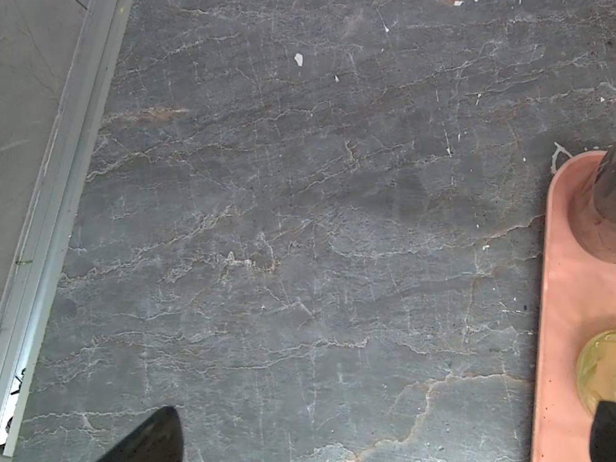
Work out which of pixel (146, 272) and pixel (460, 138) is closer to the camera.
Answer:
Pixel (460, 138).
Depth to pixel (297, 389), please. Give it in cm.
Answer:
About 28.9 cm.
Need to know how much deeper pixel (8, 167) is than pixel (440, 369). Give it in cm.
Answer:
About 13.0 cm.
